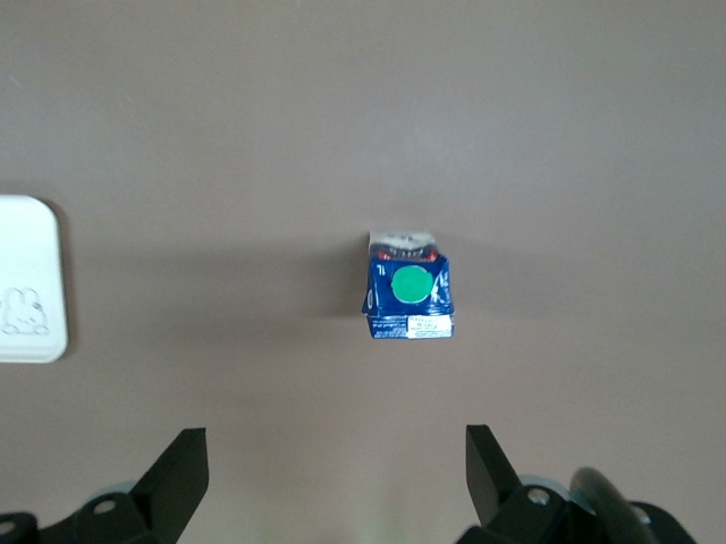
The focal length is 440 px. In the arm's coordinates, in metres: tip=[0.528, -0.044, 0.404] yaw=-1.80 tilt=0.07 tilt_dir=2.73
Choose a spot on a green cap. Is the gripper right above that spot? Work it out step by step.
Green cap: at (412, 283)
Spot straight below the gripper: (358, 259)
Gap right in the picture ≈ 0.052 m
Gap up in the picture ≈ 0.008 m, ignoring height (the point only appears below the landing spot because of the viewpoint)
Picture right, in the arm's axes = (cos(yaw), sin(yaw)) = (cos(-1.80), sin(-1.80)) = (-0.227, -0.974)
Picture up, in the arm's axes = (-sin(yaw), cos(yaw)) = (0.974, -0.227)
Move = gap right × picture right + gap up × picture up = 0.052 × (-0.227, -0.974) + 0.008 × (0.974, -0.227) = (-0.004, -0.052) m
Target = tip + move = (0.528, -0.044) + (-0.004, -0.052) = (0.524, -0.096) m
Length of the move = √((-0.004)² + (-0.052)²) = 0.052 m
Lined up (within 0.02 m)? 0.052 ≥ 0.02, so no
